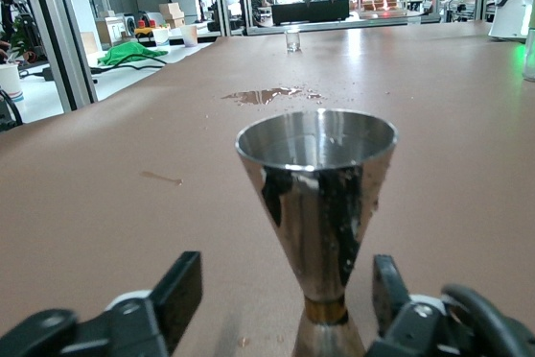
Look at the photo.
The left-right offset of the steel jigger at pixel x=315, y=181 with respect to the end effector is 0.5 inches right.
